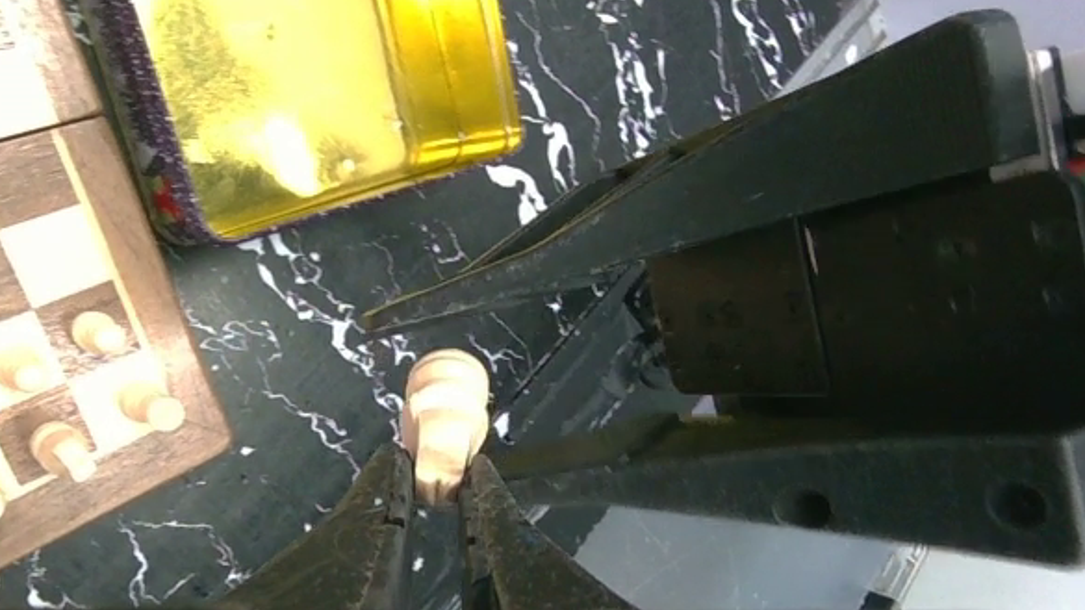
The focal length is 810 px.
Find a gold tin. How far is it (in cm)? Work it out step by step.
Pixel: (288, 65)
Opposite edges: (106, 87), (499, 14)
Span in pixels = √((499 − 106)² + (87 − 14)²) = 400 px
Real span ≈ 17.9 cm
Distance = focal length × real span / span in pixels = 810 × 17.9 / 400 = 36.2 cm
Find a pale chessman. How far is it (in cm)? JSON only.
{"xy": [444, 403], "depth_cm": 15.2}
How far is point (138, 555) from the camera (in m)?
0.35
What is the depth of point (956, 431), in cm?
12.9
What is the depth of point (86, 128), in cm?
29.6
